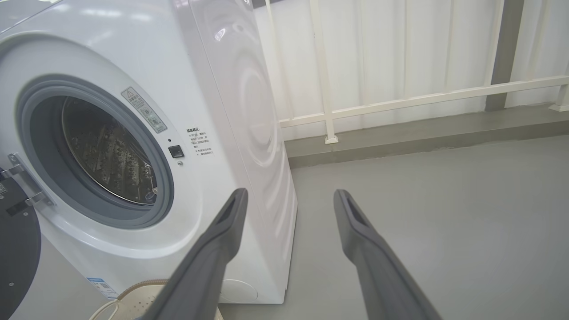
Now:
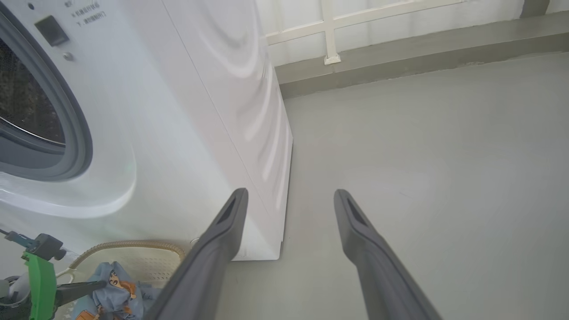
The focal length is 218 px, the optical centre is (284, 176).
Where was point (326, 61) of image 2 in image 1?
[326, 141]
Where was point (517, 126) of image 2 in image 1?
[476, 202]
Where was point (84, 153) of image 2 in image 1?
[164, 210]
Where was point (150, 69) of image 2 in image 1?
[227, 175]
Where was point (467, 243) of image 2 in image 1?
[431, 295]
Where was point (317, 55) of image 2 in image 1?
[319, 134]
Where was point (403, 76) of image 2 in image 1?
[389, 155]
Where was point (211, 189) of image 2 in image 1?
[243, 241]
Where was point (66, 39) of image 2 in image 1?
[182, 155]
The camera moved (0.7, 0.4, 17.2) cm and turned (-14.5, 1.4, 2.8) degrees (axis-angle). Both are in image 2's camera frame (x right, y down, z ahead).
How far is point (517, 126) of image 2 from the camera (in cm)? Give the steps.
Same point in image 1: (476, 202)
Lens distortion: too large to triangulate
Depth ≈ 55.5 cm
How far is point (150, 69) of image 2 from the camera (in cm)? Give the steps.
Same point in image 1: (227, 175)
Lens distortion: small
Corrected for the turn = (227, 175) rotated by (14.5, -1.4, -2.8) degrees = (218, 121)
Disparity in x = 218 − 150 = 68 px
Pixels from centre = 218 − 284 = -66 px
Depth = (focal length × move right − pixels from centre × move ahead) ÷ disparity = (218 × 0.7 − (-66) × 17.2) ÷ 68 = (152.6 − (-1135.2)) ÷ 68 = 1287.8 ÷ 68 = 18.9 cm
